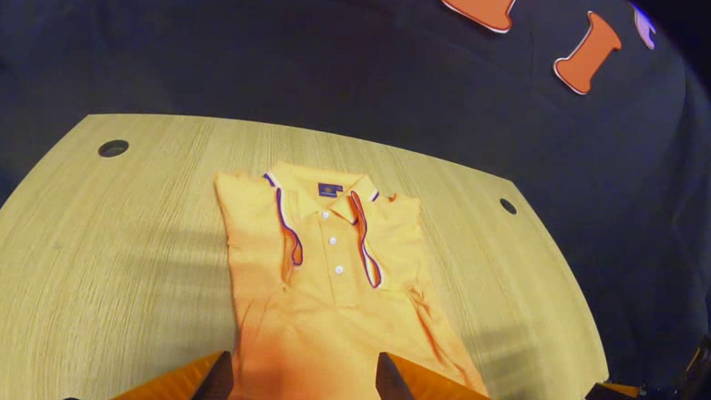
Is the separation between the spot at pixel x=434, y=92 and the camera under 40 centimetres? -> No
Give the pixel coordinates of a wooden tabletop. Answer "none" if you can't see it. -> x=87, y=270
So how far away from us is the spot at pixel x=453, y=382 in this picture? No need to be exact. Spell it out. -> Ten centimetres
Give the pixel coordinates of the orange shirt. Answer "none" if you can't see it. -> x=320, y=333
